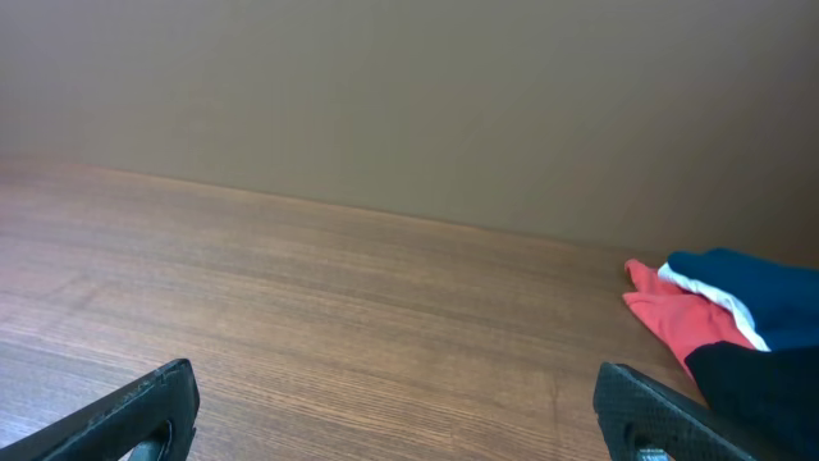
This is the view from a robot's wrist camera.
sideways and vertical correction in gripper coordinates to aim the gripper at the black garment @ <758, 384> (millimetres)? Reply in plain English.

To center the black garment @ <758, 384> on the tool axis, the gripper moves 270mm to the right and 168mm down.

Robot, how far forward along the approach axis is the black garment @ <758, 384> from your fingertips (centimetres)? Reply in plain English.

To be level with the black garment @ <758, 384>, the gripper must still advance 16.8cm.

